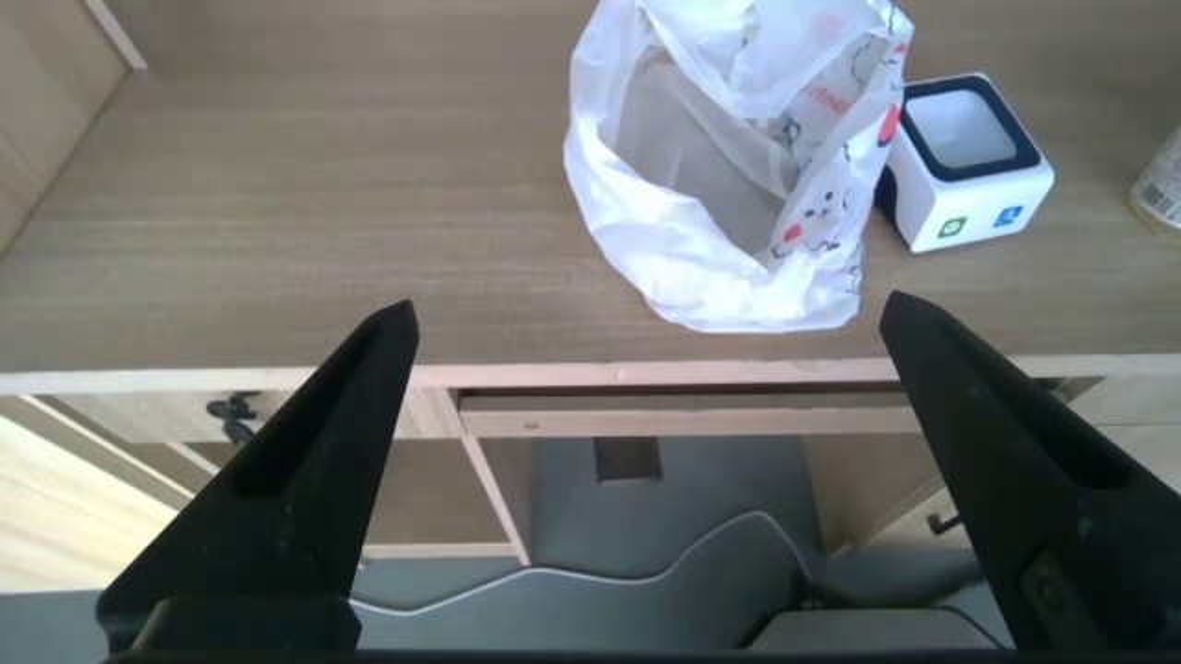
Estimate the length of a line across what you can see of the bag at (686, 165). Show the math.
True size ≈ 20.4 cm
Endpoints: (565, 165), (882, 165)
Size in the image = 882 − 565 = 317 px
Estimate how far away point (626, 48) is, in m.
0.452
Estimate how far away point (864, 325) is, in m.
0.394
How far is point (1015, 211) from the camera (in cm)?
41.6
